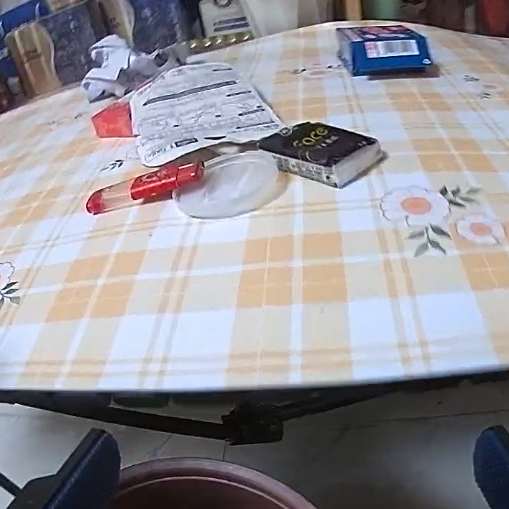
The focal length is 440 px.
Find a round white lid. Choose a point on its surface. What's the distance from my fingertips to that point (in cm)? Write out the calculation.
Where the fingertips would meet: pixel (301, 432), depth ≈ 12.9 cm
Round white lid: pixel (239, 185), depth ≈ 25.7 cm
Ahead = object depth - fingertip depth = 25.7 - 12.9 = 12.8 cm
Right of the fingertips ≈ -3.6 cm
Down from the fingertips ≈ -11.1 cm
Straight-line distance = √(ahead² + right² + down²) = √(12.8² + (-3.6)² + (-11.1)²) = 17.3 cm
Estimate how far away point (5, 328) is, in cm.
20.7
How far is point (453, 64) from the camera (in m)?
0.415
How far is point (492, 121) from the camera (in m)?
0.308
